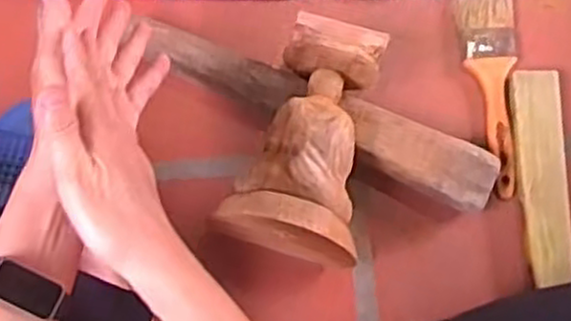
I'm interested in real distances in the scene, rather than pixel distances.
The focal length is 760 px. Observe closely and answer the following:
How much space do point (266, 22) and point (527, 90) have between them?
0.759 ft

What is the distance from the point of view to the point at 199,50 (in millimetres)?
624

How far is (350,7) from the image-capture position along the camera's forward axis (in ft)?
2.250

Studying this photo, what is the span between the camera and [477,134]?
668 millimetres

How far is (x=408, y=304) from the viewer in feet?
2.097

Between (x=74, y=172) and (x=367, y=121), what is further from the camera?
(x=367, y=121)

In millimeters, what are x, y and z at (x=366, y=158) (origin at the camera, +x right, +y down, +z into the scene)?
(67, -2, 636)

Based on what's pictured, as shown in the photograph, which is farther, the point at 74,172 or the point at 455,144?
the point at 455,144

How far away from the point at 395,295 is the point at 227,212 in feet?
0.554

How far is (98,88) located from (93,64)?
19 mm

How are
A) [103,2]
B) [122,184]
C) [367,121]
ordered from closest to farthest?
1. [122,184]
2. [103,2]
3. [367,121]

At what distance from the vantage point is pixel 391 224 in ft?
2.146

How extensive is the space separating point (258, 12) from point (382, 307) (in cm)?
27.7

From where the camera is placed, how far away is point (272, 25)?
2.211 ft

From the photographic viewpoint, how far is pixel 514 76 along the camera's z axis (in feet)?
2.196

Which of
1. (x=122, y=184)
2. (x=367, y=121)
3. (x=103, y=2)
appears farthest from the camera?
(x=367, y=121)

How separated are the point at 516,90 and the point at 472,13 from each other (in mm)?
79

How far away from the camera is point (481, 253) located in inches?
25.34

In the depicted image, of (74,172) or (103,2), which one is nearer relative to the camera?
(74,172)

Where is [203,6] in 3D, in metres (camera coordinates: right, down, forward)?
(-0.074, -0.139, 0.676)

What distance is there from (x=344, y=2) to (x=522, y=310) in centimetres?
30.6

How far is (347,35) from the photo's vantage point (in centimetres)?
59.3

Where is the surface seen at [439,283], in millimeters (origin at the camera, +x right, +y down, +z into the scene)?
(127, 102, 641)
